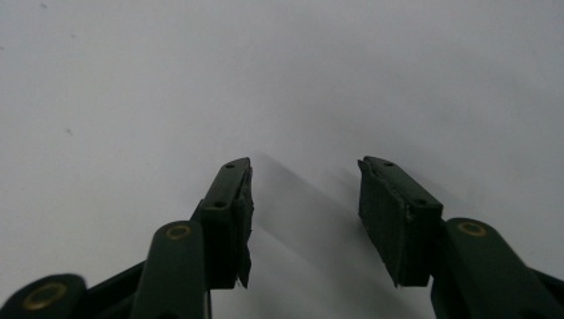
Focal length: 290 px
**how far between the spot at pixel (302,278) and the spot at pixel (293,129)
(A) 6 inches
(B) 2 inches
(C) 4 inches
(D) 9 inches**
B

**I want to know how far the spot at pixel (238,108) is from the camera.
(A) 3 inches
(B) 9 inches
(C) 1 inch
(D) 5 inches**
D

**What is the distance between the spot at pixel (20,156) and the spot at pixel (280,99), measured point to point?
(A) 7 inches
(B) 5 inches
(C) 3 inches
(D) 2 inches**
B

